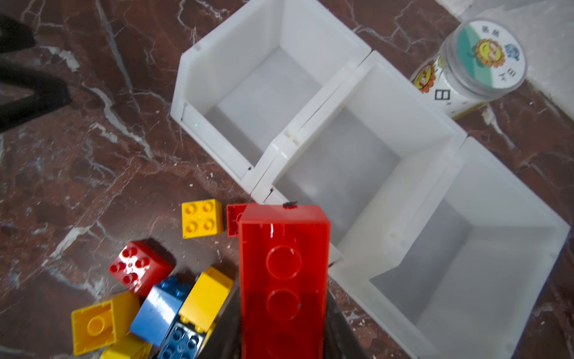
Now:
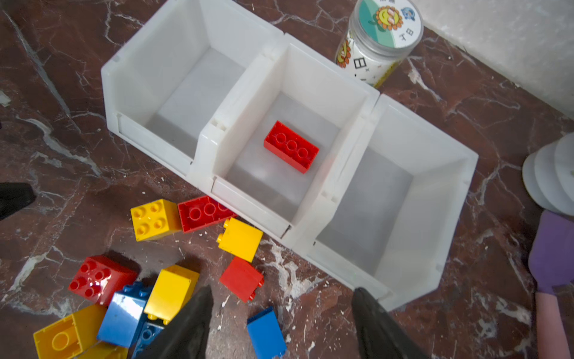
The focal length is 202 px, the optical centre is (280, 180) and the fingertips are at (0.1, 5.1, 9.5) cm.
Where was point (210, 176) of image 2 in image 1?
[268, 187]
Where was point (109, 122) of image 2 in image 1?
[174, 109]
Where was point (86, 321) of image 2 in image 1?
[121, 310]
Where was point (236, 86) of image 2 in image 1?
[316, 99]
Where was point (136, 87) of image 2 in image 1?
[207, 78]
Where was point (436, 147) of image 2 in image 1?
[520, 207]
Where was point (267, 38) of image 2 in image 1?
[354, 52]
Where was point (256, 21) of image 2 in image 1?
[343, 32]
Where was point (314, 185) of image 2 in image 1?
[370, 217]
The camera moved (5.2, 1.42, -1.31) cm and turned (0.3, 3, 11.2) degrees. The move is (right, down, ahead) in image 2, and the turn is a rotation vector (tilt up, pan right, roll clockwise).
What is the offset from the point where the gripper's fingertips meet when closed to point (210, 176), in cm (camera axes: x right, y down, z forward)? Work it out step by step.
Match in image 1: (268, 187)
Lens distortion: small
Corrected for the turn = (268, 187) rotated by (-0.3, -3, -11.2) degrees = (259, 191)
Shift in x = 259 − 210 = 49 px
Pixels from centre = 259 − 280 = -21 px
Depth = (focal length × move right − pixels from centre × move ahead) ÷ shift = (202 × 5.2 − (-21) × (-1.31)) ÷ 49 = (1050.4 − 27.51) ÷ 49 = 1022.89 ÷ 49 = 20.9 cm
Right of the camera = (x − centre x) × depth ÷ focal length = (210 − 280) × 20.9 ÷ 202 = -7.2 cm
Down from the camera = (y − centre y) × depth ÷ focal length = (176 − 180) × 20.9 ÷ 202 = -0.4 cm
From the fingertips = (right, down, depth) − fingertips = (-7.2, -0.4, 20.9) − (0.1, 5.1, 9.5) = (-7.3, -5.5, 11.4) cm
Is that point where the fingertips would close? no
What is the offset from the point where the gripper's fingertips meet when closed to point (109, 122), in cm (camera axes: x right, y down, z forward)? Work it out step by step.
Match in image 1: (174, 109)
Lens distortion: small
Corrected for the turn = (174, 109) rotated by (-0.3, -3, -11.2) degrees = (148, 132)
Shift in x = 148 − 109 = 39 px
Pixels from centre = 148 − 280 = -132 px
Depth = (focal length × move right − pixels from centre × move ahead) ÷ shift = (202 × 5.2 − (-132) × (-1.31)) ÷ 39 = (1050.4 − 172.92) ÷ 39 = 877.48 ÷ 39 = 22.5 cm
Right of the camera ≈ -19.1 cm
Down from the camera ≈ -6.0 cm
From the fingertips = (right, down, depth) − fingertips = (-19.1, -6.0, 22.5) − (0.1, 5.1, 9.5) = (-19.2, -11.1, 13.0) cm
Is that point where the fingertips would close? no
